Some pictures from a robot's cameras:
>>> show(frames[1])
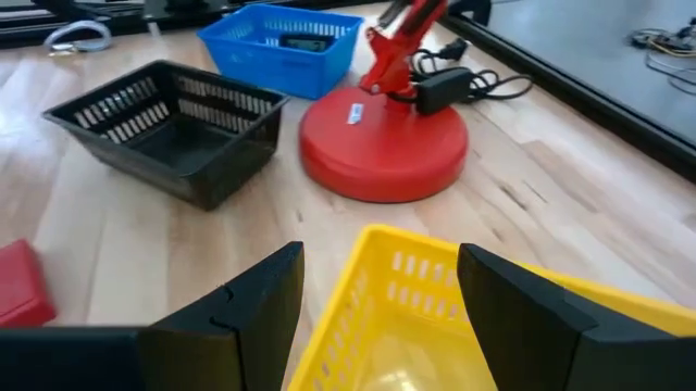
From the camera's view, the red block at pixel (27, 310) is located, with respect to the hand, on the left.
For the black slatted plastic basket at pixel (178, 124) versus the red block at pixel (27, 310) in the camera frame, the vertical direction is up.
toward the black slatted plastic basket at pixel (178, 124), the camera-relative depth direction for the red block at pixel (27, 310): farther
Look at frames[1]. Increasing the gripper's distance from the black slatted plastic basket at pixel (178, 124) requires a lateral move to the right.
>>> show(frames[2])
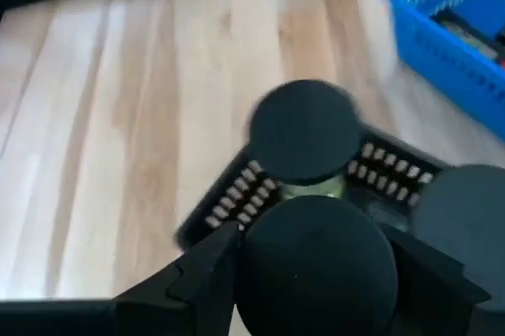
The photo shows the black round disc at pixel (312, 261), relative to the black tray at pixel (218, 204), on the right.
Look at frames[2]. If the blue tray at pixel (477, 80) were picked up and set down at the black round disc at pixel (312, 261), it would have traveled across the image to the left.
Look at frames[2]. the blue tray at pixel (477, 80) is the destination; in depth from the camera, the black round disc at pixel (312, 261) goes farther
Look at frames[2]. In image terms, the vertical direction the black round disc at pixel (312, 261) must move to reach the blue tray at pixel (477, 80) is up.
